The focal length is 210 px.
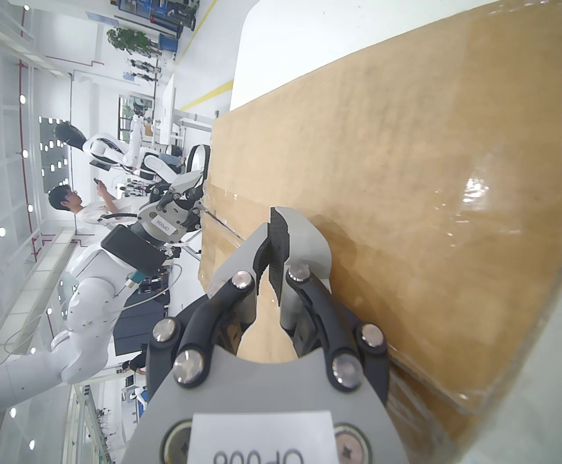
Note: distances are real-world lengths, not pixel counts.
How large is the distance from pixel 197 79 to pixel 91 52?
17.439 ft

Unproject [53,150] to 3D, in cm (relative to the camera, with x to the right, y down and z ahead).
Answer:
(-650.5, -206.2, 570.5)

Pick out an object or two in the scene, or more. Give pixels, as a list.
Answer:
- cardboard [395,175]

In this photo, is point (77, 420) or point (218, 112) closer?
point (218, 112)

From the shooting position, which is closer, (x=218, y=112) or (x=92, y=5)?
(x=218, y=112)

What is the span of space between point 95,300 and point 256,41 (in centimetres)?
66.9

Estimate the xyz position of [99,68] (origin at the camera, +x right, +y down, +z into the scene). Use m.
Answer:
(-5.267, -4.555, 5.823)

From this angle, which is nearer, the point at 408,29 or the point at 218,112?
the point at 408,29

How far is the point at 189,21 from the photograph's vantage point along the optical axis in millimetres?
3929

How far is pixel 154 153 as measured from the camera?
6.720ft

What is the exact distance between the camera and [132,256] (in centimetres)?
23.4

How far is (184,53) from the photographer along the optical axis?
172.21 inches

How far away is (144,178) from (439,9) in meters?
2.50

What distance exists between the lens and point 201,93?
3.15 m

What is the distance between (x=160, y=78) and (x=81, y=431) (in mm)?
9719

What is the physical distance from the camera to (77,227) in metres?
6.51

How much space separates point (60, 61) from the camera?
533.9 centimetres

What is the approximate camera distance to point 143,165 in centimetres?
201.8
